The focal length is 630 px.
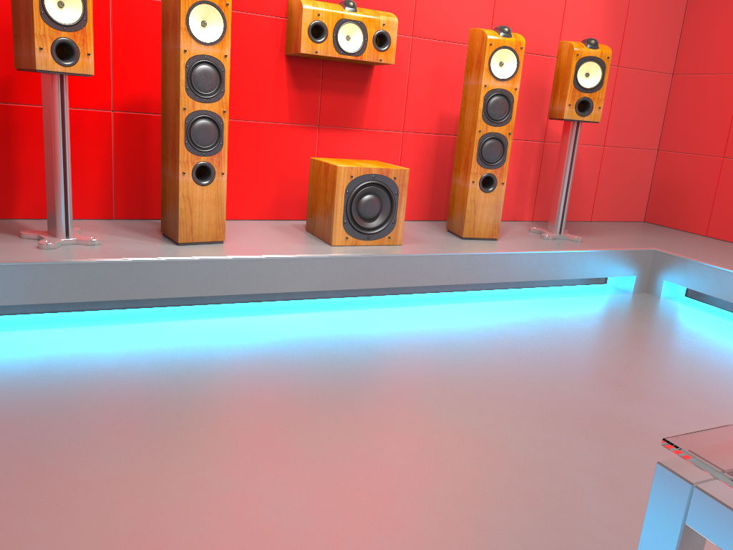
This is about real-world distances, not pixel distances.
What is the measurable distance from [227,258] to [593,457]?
58.6 inches

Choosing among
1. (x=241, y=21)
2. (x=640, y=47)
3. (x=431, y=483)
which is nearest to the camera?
(x=431, y=483)

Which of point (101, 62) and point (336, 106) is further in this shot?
point (336, 106)

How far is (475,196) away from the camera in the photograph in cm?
322

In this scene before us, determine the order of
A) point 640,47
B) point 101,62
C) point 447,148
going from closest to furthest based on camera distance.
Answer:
1. point 101,62
2. point 447,148
3. point 640,47

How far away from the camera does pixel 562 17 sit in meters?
3.76

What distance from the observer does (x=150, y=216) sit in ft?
10.1

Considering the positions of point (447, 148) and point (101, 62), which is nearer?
point (101, 62)

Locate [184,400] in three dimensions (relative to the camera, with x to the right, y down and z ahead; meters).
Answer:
(-0.53, 0.36, 1.84)

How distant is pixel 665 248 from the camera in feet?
11.6

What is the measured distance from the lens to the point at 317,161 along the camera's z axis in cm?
297

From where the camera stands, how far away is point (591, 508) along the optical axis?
4.87ft

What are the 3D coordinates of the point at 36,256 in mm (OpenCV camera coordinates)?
(-1184, -68, 2275)

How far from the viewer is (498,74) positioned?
10.1 feet

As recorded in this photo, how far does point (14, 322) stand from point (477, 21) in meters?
2.76

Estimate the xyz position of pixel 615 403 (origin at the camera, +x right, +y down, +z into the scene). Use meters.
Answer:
(0.81, 0.42, 2.07)

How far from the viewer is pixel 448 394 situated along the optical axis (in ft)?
6.65

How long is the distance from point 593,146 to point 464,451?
119 inches

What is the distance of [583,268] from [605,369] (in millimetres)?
1040

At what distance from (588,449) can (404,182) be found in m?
1.54

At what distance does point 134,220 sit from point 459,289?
5.35 ft

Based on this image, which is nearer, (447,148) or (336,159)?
(336,159)

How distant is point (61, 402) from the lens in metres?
1.76
